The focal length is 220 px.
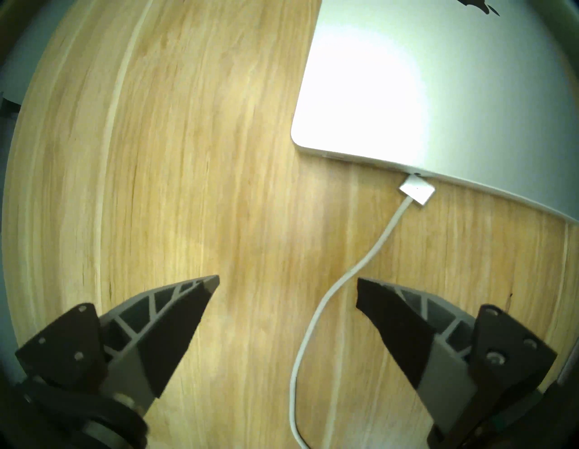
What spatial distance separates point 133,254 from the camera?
0.156 metres

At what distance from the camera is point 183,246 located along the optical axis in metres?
0.148

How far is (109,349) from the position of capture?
0.169ft

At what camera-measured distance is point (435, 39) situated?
108 millimetres

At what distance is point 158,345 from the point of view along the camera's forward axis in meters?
0.066

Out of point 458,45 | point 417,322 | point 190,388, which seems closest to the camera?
point 417,322

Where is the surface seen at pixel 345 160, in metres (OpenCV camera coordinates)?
(0.034, -0.034, 0.123)

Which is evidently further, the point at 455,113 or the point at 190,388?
the point at 190,388

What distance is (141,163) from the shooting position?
0.516 ft

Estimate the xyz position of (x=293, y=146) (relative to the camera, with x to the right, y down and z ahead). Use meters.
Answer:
(0.005, -0.046, 0.137)

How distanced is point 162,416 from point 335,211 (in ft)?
0.728

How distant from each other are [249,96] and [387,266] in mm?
141

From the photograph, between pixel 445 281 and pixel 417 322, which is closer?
pixel 417 322

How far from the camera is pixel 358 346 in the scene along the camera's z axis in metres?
0.127

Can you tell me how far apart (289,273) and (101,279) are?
0.525 ft

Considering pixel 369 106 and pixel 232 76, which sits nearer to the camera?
pixel 369 106

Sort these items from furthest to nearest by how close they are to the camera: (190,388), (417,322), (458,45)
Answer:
(190,388) → (458,45) → (417,322)

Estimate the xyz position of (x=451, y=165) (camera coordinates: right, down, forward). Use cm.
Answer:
(8.7, -2.9, 10.6)

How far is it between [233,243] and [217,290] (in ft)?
0.109

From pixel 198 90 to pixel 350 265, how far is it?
16.0 cm

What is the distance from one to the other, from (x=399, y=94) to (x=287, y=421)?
0.220 m

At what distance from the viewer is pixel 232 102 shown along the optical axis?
0.478ft

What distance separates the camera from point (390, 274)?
12.5 cm
